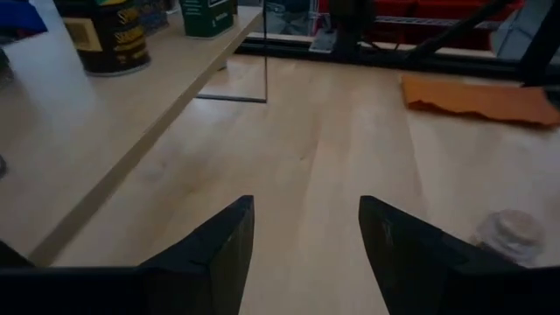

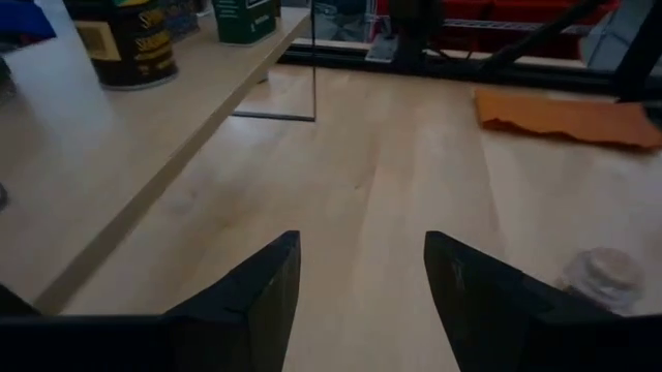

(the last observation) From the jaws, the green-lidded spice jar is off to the left as seen in the photo.
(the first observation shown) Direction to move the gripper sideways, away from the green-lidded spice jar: right.
